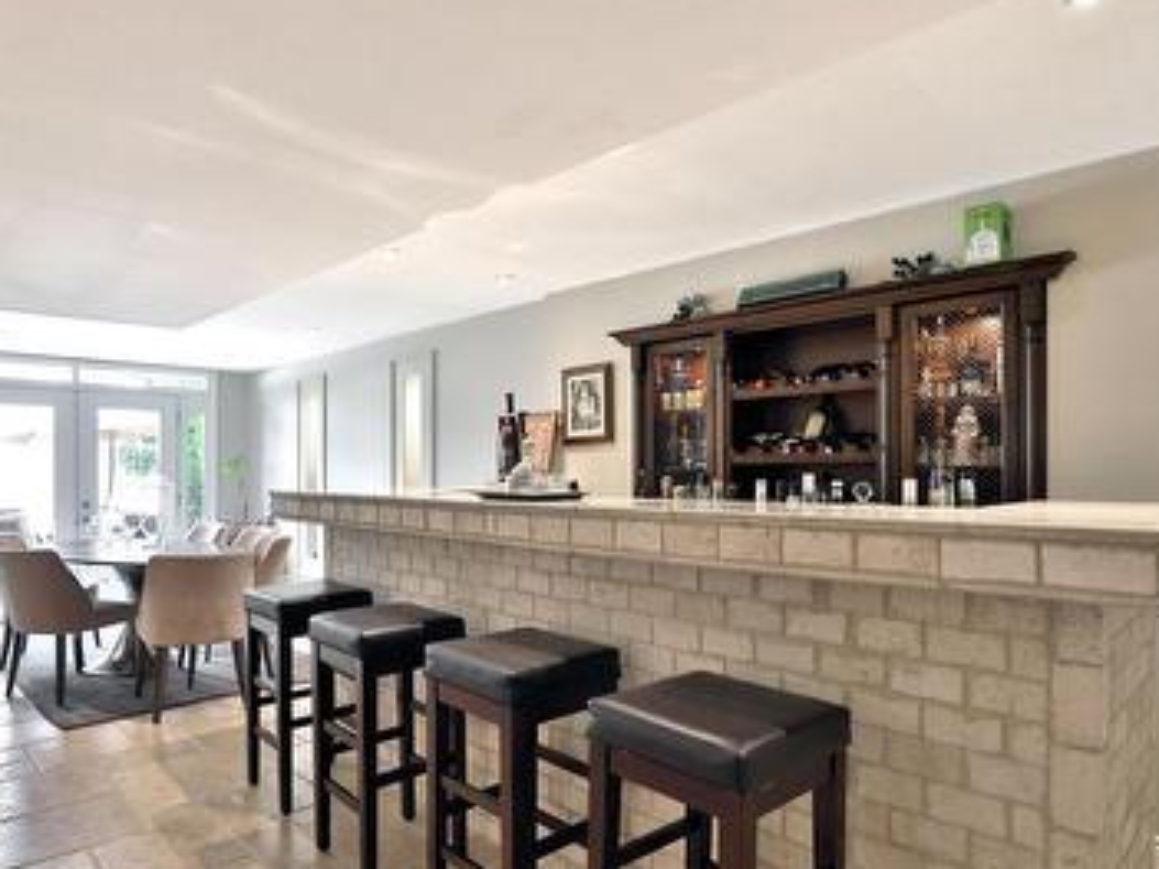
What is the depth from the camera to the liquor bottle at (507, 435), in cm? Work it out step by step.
Edge pixels: (509, 391), (508, 476)
Physical size parallel to the image plane ≈ 37.5 cm
Size in the image = √((509 - 508)² + (476 - 391)²) = 85 px
Focal length ≈ 750 px
Depth = focal length · physical size / size in the image = 750 · 37.5 / 85 = 330.9 cm
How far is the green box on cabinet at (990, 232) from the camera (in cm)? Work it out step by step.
Edge pixels: (987, 202), (987, 263)
Physical size parallel to the image plane ≈ 22.6 cm
Size in the image = 263 - 202 = 61 px
Depth = focal length · physical size / size in the image = 750 · 22.6 / 61 = 277.9 cm
